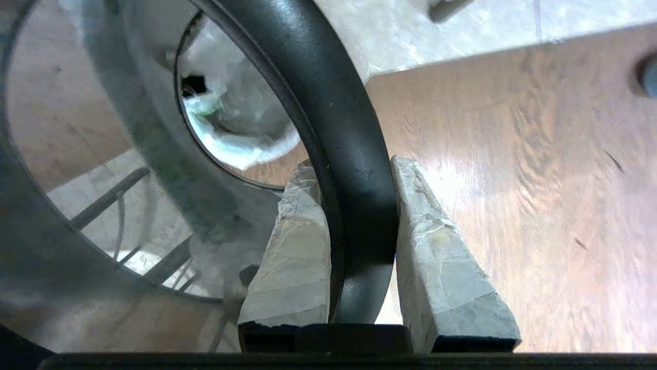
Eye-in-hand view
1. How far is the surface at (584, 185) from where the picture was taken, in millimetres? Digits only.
851
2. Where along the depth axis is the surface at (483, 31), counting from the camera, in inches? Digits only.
31.2
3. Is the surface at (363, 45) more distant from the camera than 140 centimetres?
no
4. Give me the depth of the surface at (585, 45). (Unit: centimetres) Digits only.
82.7
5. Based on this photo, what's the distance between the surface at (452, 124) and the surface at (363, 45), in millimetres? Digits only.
291
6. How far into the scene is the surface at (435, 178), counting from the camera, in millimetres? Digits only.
835
